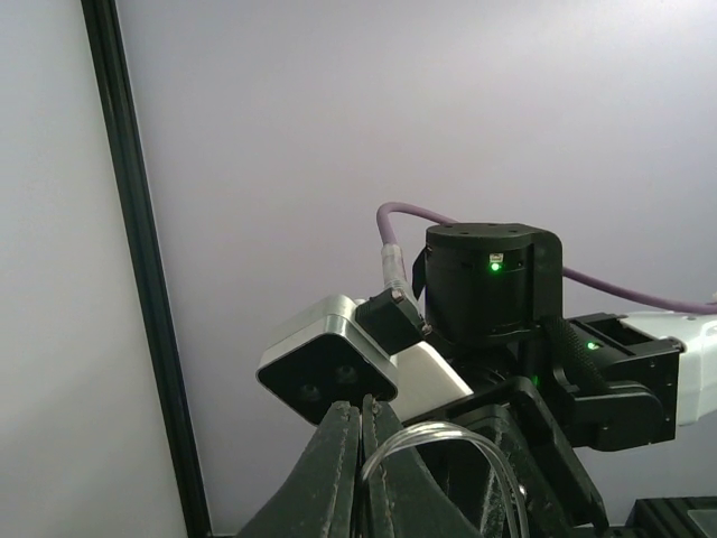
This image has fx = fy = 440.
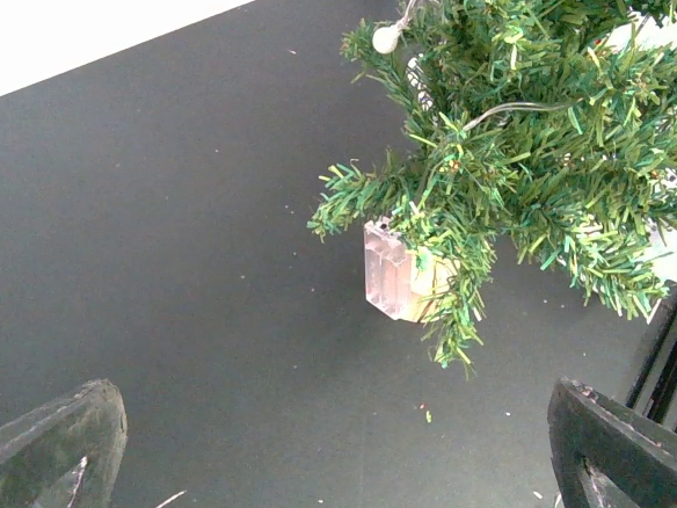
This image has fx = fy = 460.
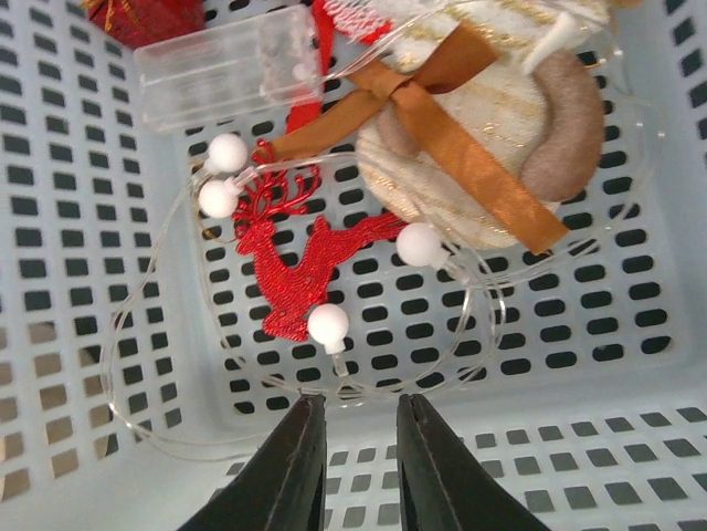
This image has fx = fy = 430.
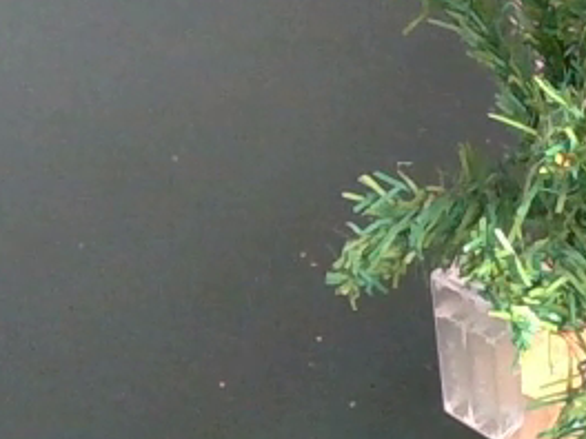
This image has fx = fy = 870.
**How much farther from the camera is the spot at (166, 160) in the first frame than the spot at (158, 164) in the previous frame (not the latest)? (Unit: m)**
0.369 metres.

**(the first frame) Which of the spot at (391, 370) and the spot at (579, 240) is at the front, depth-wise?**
The spot at (391, 370).

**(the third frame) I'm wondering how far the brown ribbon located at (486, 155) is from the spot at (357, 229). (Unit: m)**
0.072 metres.

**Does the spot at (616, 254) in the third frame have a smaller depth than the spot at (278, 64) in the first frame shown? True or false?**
True.

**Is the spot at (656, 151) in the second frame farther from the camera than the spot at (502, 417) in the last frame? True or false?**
False.

